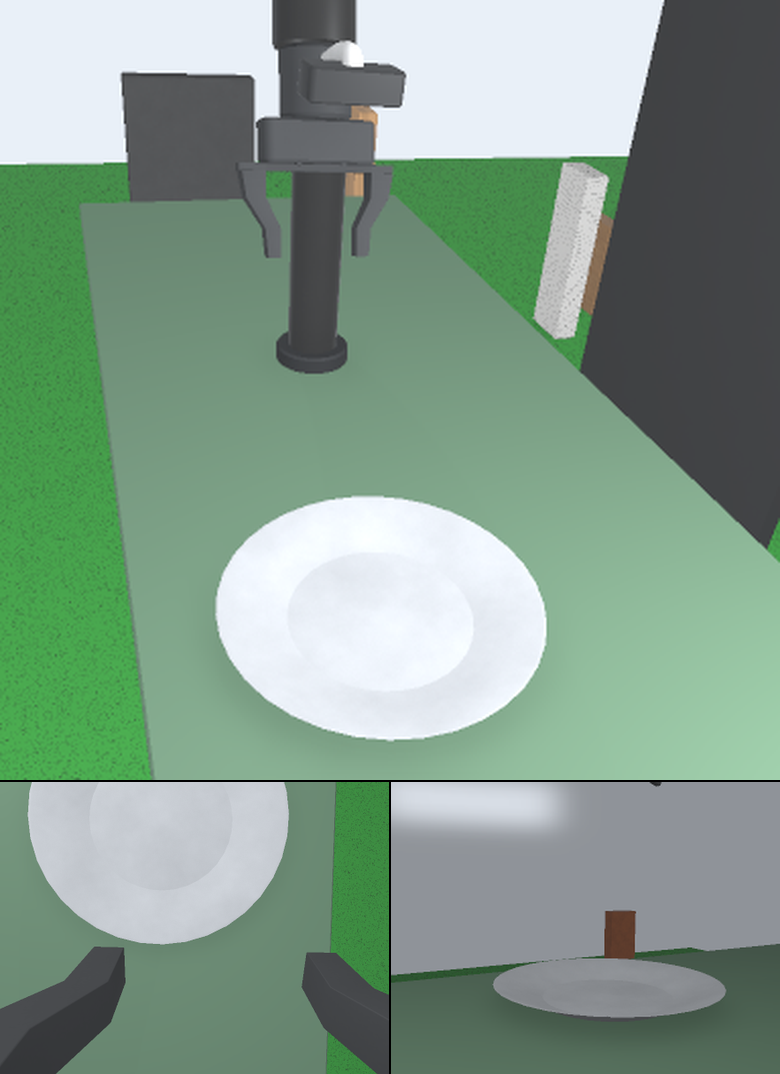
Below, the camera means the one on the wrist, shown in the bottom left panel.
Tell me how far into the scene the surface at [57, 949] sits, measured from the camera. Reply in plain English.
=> Roughly 15.2 inches from the viewpoint.
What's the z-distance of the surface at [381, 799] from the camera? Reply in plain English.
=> It's about 52.8 inches away.
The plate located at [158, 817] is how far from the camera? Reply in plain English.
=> Around 15.0 inches.
